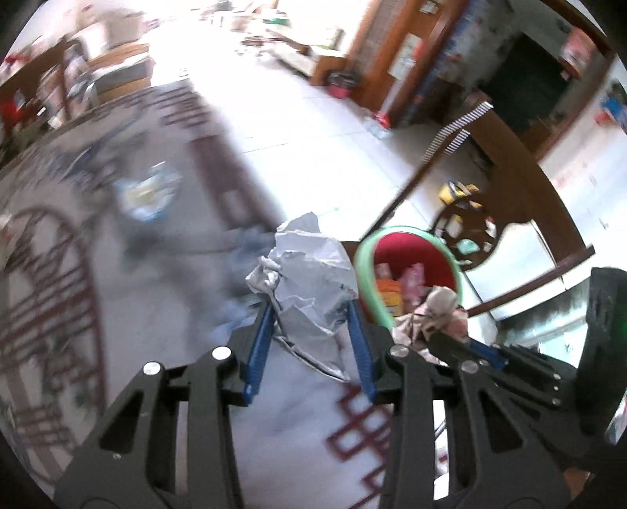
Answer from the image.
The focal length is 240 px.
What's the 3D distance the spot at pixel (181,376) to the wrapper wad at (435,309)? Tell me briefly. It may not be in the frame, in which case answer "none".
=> About 15.0 cm apart.
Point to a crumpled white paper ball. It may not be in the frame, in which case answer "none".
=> (310,270)
